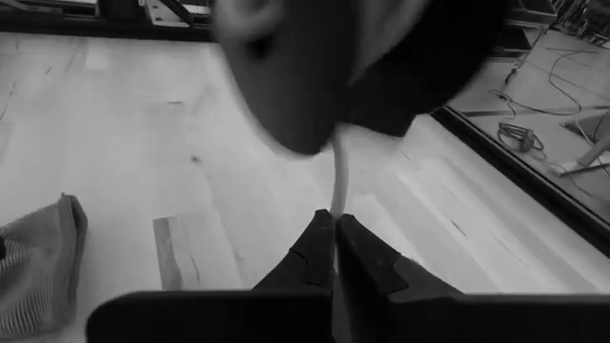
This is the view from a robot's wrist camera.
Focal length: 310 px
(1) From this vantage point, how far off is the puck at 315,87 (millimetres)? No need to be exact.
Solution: ~59mm.
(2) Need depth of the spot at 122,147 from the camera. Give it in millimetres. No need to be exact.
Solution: ~251mm.
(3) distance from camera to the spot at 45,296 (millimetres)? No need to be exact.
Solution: ~140mm.
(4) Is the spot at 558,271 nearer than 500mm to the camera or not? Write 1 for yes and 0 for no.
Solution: 1
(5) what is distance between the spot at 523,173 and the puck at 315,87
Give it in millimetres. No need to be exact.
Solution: ~360mm.
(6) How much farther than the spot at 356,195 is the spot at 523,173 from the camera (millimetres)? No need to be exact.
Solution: ~64mm.
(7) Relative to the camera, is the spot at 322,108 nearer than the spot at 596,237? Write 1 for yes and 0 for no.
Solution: 1
